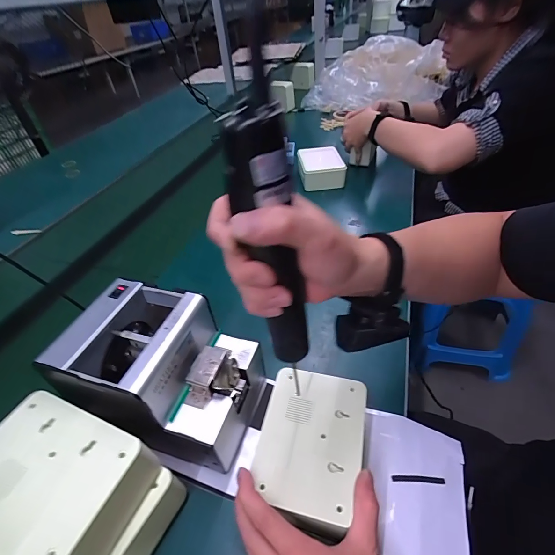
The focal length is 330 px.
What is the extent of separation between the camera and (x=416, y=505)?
0.325m

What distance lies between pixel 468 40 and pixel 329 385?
0.719m

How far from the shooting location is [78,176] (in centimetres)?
103.7

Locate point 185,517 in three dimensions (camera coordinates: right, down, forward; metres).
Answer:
(-0.094, 0.244, 0.330)

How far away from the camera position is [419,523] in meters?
0.315

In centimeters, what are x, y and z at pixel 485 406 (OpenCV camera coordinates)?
(76.0, 47.0, 118.7)

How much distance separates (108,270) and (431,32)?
1342 millimetres

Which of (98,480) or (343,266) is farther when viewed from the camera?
(98,480)

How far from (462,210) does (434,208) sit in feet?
0.283

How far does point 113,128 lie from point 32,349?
104.9cm

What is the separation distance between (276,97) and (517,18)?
2.904ft

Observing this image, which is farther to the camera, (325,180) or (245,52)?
(245,52)

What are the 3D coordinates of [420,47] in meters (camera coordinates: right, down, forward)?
(0.537, -0.866, 1.223)

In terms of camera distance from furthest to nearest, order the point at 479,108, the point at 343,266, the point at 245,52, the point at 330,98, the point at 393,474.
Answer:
the point at 245,52 → the point at 330,98 → the point at 479,108 → the point at 393,474 → the point at 343,266

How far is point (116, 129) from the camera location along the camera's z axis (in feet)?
4.436

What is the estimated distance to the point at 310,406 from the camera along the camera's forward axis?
0.352m

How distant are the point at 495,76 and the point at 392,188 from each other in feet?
1.061

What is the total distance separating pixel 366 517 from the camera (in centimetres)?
27.1

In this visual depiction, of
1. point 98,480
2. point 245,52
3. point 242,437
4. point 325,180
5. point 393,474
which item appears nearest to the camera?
point 98,480

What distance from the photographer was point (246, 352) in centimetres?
37.6

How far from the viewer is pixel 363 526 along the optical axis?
10.48 inches

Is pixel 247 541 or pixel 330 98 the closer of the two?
pixel 247 541

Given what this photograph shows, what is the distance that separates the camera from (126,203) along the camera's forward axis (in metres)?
1.304
